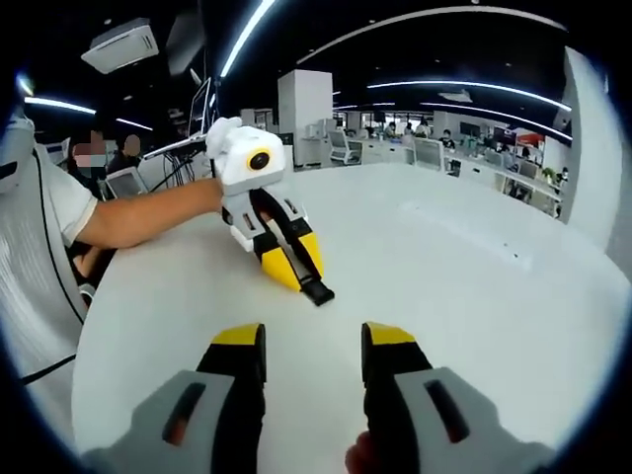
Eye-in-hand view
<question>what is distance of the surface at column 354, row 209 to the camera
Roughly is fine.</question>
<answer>40 cm</answer>
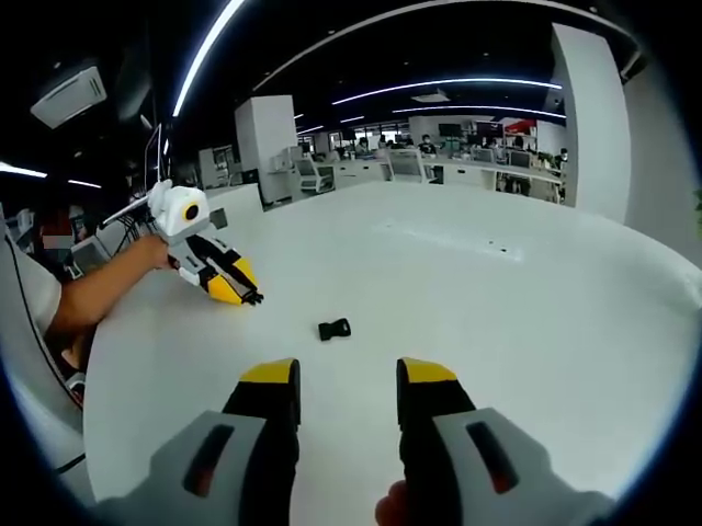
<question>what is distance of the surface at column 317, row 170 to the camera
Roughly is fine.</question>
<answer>312 cm</answer>
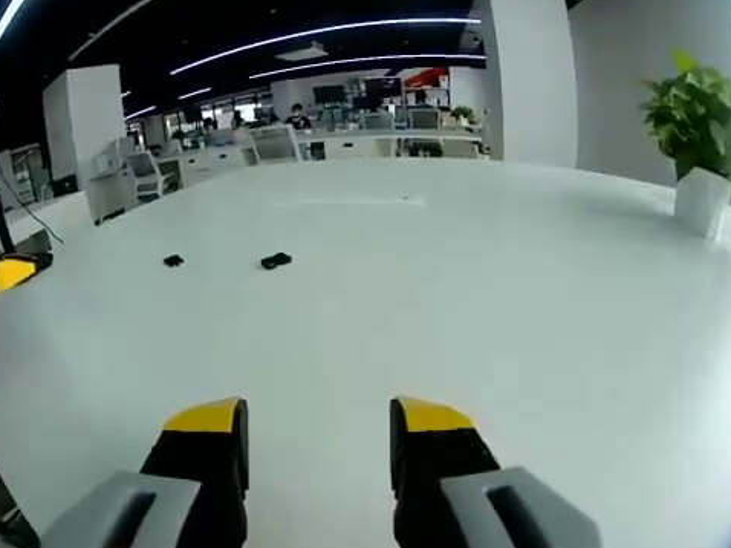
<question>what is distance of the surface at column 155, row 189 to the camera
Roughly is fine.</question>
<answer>274 cm</answer>
